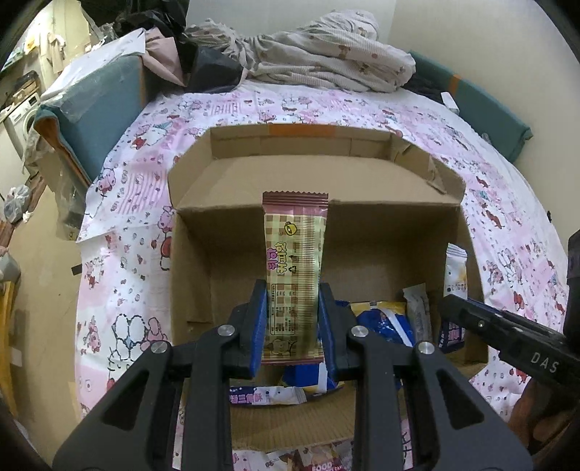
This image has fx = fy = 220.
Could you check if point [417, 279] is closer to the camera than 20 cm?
no
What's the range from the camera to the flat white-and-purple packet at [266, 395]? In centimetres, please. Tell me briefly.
Close to 17.1 cm.
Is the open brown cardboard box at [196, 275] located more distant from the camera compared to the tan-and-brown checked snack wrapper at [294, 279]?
yes
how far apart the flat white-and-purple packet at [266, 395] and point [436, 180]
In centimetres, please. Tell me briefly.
Looks like 30.6 cm.
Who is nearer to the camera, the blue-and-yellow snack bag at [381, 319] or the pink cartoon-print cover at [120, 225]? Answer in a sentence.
Pretty sure it's the blue-and-yellow snack bag.
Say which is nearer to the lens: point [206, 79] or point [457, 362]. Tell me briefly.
Should be point [457, 362].
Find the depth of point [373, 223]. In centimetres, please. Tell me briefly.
Looks like 21.4 cm.
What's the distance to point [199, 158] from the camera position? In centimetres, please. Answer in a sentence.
It's 23.1 cm away.
